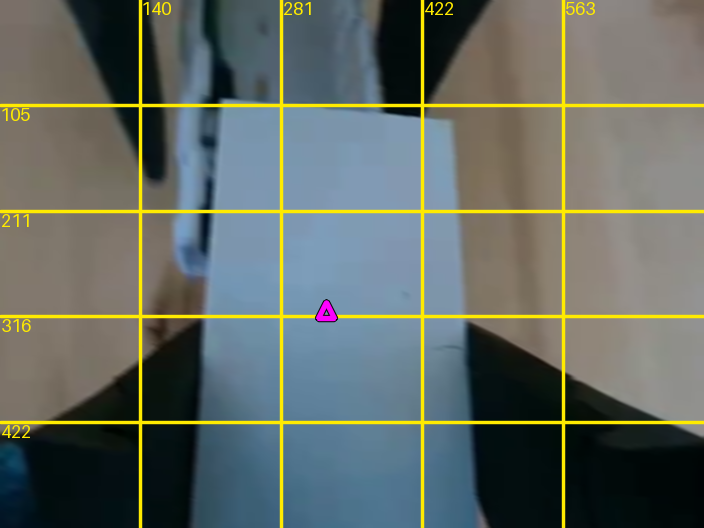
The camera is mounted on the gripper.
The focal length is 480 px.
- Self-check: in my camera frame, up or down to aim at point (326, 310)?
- Up.
